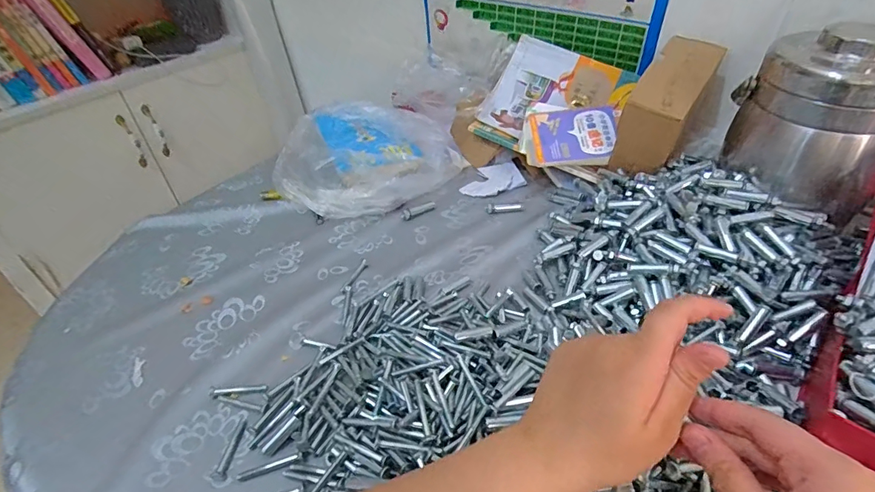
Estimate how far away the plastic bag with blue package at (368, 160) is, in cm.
73.7
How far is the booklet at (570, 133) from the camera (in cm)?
67.0
